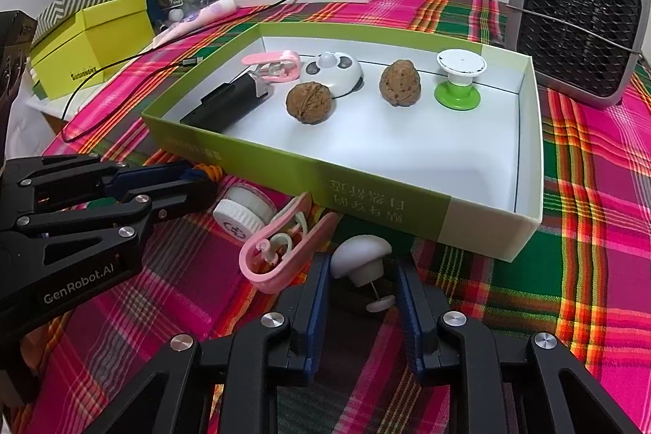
1. Would a ruler show the white mushroom-shaped knob seen at x=357, y=258 as wider than 2 inches? Answer yes or no.
No.
2. Which of the two, the green box seen at x=461, y=220 or the pink clip seen at x=277, y=65, is further from the camera?
pink clip
